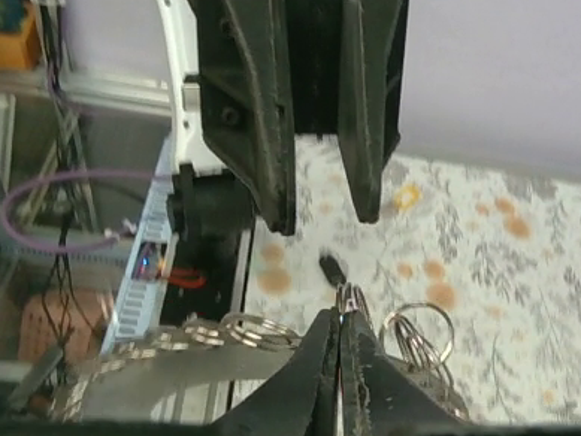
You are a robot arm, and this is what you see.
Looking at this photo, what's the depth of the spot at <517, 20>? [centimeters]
76.0 centimeters

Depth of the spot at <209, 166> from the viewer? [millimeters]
562 millimeters

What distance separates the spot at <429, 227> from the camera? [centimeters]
76.5 centimeters

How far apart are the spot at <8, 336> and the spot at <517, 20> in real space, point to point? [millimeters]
710 millimeters

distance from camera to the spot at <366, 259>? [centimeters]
71.6 centimeters

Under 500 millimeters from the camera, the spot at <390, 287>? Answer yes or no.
no

